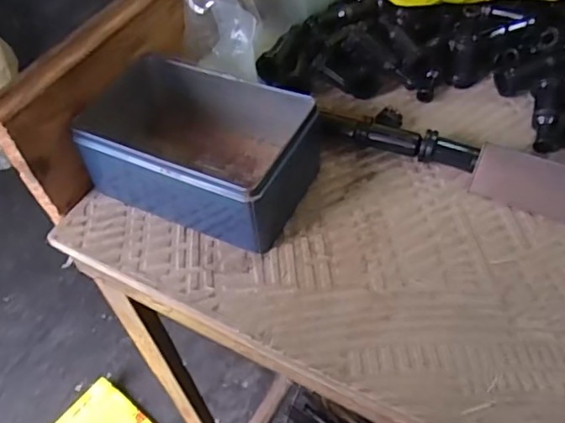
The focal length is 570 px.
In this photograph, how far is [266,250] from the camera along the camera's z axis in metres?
0.38

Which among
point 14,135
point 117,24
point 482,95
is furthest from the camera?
point 482,95

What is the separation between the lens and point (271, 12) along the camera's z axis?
52.0 cm

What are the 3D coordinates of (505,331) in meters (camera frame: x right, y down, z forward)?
(0.130, 0.070, 0.332)

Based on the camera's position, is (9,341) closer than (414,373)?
No

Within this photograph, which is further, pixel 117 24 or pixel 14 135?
pixel 117 24

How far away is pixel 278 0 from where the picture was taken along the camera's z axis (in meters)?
0.52

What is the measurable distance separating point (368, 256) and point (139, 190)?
0.18 metres

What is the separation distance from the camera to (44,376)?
3.952 feet

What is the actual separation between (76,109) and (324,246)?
0.636 feet

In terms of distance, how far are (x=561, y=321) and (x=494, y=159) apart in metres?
0.12

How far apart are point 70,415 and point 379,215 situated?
37.16 inches

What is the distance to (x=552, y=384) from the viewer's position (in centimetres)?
30.9

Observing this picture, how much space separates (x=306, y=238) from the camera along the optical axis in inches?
15.18

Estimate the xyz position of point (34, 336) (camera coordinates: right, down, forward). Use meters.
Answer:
(-0.545, 0.275, 1.257)

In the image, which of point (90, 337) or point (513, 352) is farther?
point (90, 337)

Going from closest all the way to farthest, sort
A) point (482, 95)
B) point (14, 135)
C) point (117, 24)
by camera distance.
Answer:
1. point (14, 135)
2. point (117, 24)
3. point (482, 95)

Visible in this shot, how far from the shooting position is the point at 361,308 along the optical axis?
0.35m

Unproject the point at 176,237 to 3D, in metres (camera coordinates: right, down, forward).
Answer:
(-0.073, 0.018, 0.396)

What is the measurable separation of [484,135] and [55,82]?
31.1cm

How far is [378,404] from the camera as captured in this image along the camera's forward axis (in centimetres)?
31.1

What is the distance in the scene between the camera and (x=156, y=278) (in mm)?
374

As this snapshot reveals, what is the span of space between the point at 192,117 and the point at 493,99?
9.66 inches
